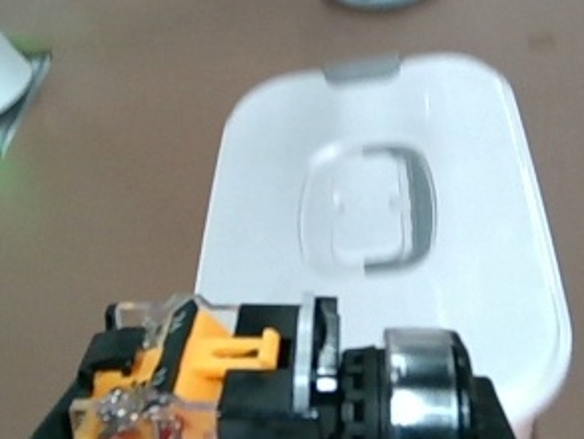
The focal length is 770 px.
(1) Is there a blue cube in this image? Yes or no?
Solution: No
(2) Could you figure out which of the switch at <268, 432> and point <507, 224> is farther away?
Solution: Point <507, 224>
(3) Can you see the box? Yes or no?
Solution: Yes
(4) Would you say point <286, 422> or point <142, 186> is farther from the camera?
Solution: Point <142, 186>
